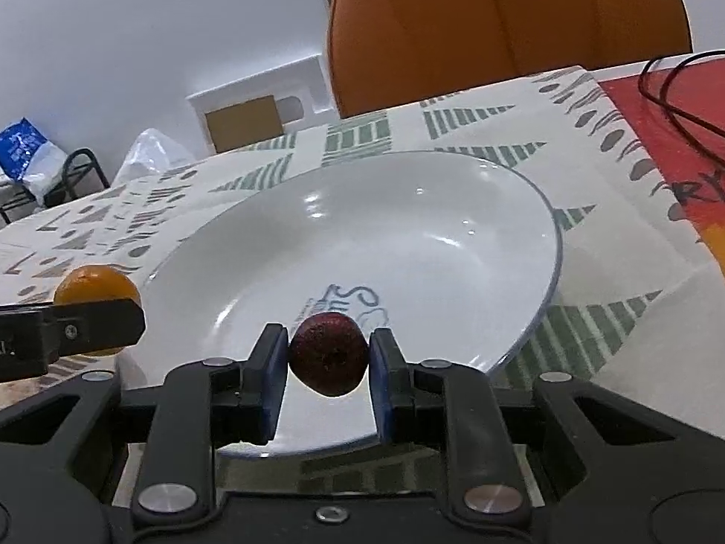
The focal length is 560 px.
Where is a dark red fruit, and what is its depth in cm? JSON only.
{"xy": [326, 353], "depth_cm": 12.3}
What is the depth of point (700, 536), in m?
0.042
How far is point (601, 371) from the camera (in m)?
0.186
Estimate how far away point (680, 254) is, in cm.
20.1
